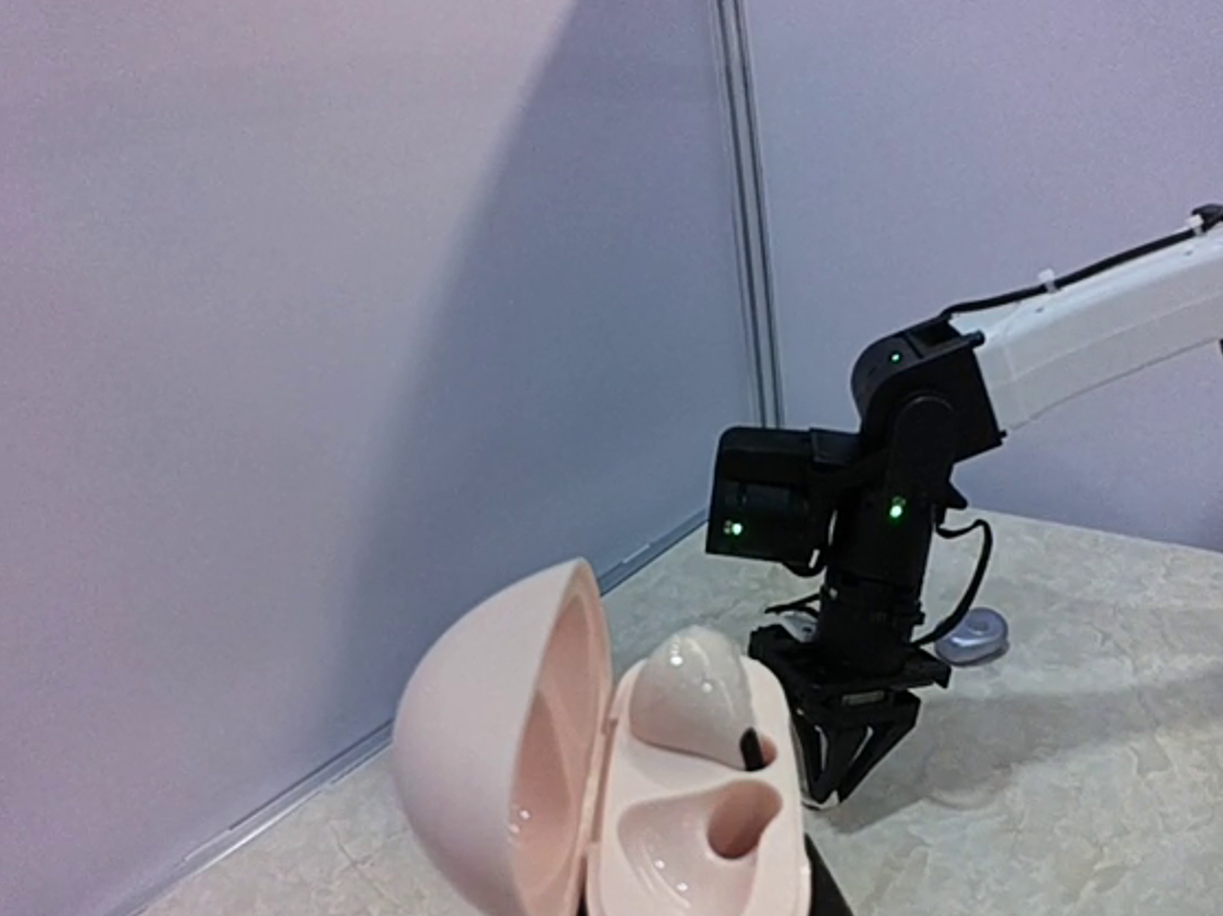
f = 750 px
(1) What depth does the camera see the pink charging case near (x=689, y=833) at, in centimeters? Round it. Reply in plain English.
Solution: The pink charging case near (x=689, y=833) appears at a camera distance of 7cm.
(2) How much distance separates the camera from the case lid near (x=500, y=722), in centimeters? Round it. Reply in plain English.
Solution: The distance from the camera to the case lid near (x=500, y=722) is 6cm.
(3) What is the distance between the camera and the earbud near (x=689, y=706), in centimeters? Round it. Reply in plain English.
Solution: Relative to the camera, the earbud near (x=689, y=706) sits at a depth of 8cm.
